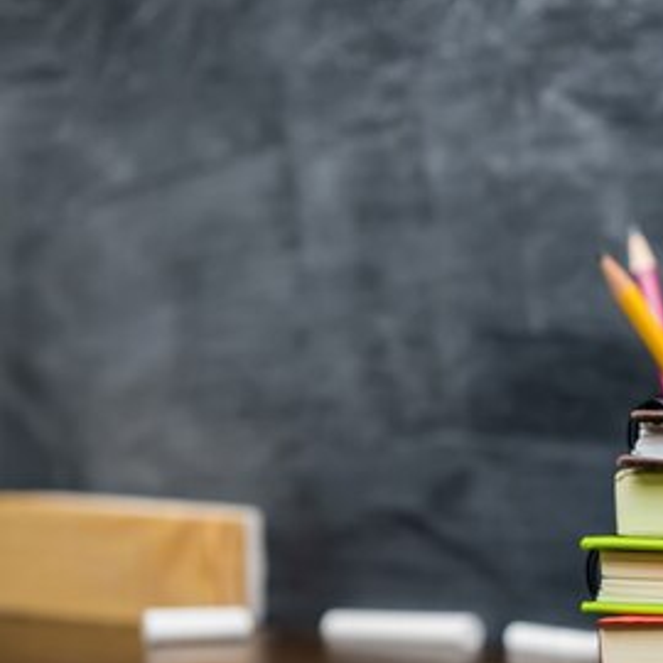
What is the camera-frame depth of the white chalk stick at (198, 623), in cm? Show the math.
Opposite edges: (140, 627), (257, 622)
Physical span across the view ≈ 4.6 cm
Span in the image = √((257 − 140)² + (627 − 622)²) = 117 px
Focal length ≈ 3950 px
Distance = focal length × physical span ÷ span in the image = 3950 × 4.6 ÷ 117 = 155.3 cm
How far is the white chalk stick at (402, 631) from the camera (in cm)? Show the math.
Opposite edges: (318, 625), (485, 633)
Physical span across the view ≈ 6.5 cm
Span in the image = √((485 − 318)² + (633 − 625)²) = 167 px
Distance = focal length × physical span ÷ span in the image = 3950 × 6.5 ÷ 167 = 153.7 cm
